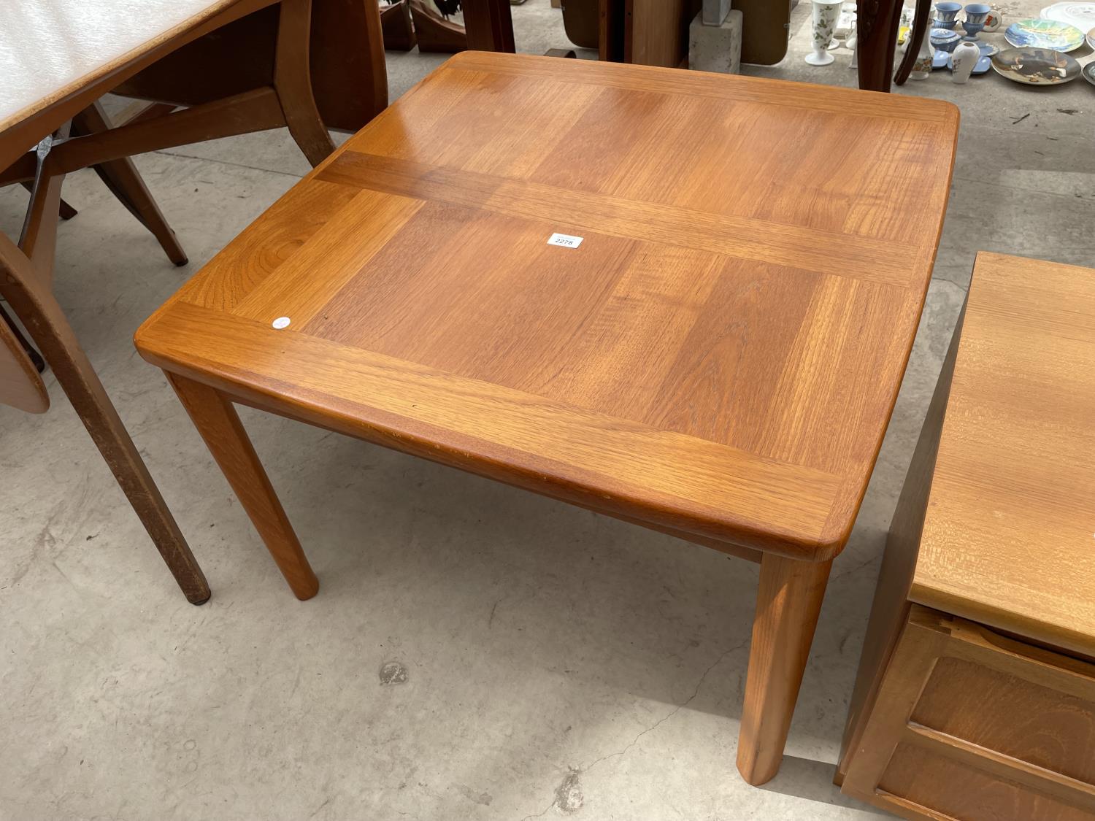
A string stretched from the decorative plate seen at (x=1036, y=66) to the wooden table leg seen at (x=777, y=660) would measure two hundred twenty-five centimetres.
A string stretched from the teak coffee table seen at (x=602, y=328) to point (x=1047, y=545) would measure fifty-four centimetres.
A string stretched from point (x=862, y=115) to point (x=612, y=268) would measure fifty centimetres.
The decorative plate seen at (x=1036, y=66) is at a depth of two hundred ninety-two centimetres.
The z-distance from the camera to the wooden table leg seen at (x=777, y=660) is one hundred thirty centimetres.
